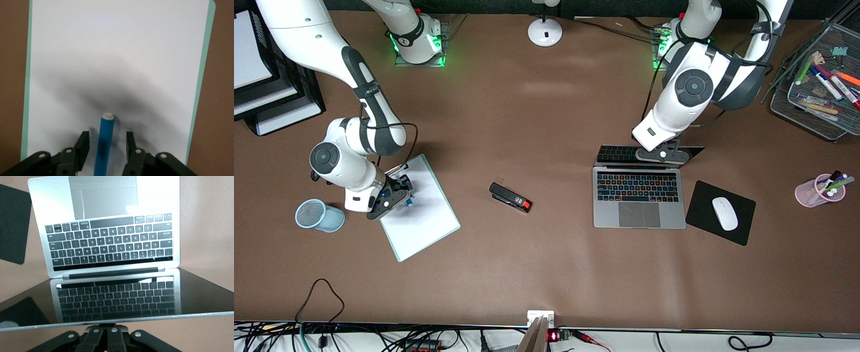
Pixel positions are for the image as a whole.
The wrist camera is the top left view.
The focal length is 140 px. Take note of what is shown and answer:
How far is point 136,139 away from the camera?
0.183m

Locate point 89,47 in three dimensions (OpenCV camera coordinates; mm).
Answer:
(-35, -51, 175)

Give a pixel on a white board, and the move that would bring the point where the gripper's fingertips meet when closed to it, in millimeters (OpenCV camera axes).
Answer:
(117, 55), offset (10, -101, 11)

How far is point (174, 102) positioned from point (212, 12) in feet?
0.381

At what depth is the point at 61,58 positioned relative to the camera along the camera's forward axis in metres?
0.177

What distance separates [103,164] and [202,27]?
0.206m

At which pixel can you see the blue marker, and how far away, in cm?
[104,143], 17.0 cm

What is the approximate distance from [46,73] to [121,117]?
0.366ft

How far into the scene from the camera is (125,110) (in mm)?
180

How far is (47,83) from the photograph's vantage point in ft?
0.593

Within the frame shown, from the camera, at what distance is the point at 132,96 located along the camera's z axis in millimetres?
179

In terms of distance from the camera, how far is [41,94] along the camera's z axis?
7.17 inches

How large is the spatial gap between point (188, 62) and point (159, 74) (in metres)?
0.038

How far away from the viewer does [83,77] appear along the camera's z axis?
0.178 m

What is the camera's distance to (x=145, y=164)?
0.103m

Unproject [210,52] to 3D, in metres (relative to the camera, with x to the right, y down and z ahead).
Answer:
(0.114, -0.044, 0.172)
